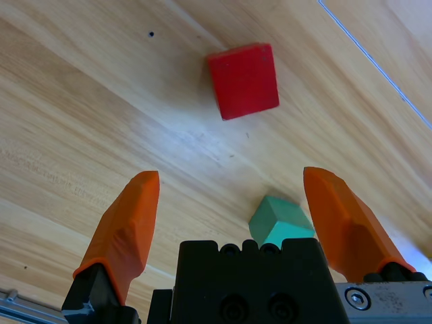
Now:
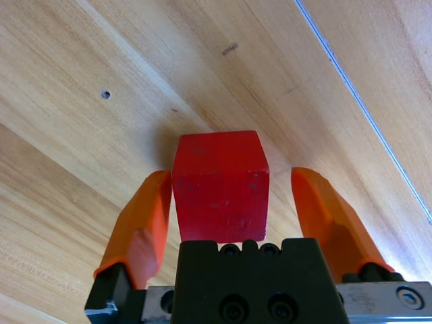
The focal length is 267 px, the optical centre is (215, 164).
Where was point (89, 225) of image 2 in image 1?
[146, 149]
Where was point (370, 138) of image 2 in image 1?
[337, 33]
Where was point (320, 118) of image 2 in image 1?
[298, 24]
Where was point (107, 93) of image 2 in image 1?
[152, 33]
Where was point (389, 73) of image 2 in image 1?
out of view
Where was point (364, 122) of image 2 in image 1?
[329, 21]
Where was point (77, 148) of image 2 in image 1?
[134, 80]
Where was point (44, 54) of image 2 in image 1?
[109, 11]
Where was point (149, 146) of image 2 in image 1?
[184, 69]
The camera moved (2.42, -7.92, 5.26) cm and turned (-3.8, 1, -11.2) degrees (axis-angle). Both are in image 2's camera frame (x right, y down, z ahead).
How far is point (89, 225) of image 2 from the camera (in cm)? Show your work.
In image 1: (146, 149)
Lens distortion: small
Corrected for the turn = (146, 149) rotated by (3.8, -1, 11.2) degrees = (147, 117)
Parallax in y = 117 - 225 = -108 px
Pixels from centre = 117 - 164 = -47 px
Depth = (focal length * move down - pixels from centre * move ahead) / parallax = (267 * (-7.92) - (-47) * 5.26) / (-108) = (-2114.64 - (-247.22)) / (-108) = -1867.42 / (-108) = 17.3 cm
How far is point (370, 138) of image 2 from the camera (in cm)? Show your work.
In image 1: (337, 33)
Lens distortion: small
Corrected for the turn = (337, 33) rotated by (3.8, -1, 11.2) degrees = (361, 38)
Parallax in y = 38 - 138 = -100 px
Pixels from centre = 38 - 164 = -126 px
Depth = (focal length * move down - pixels from centre * move ahead) / parallax = (267 * (-7.92) - (-126) * 5.26) / (-100) = (-2114.64 - (-662.76)) / (-100) = -1451.88 / (-100) = 14.5 cm
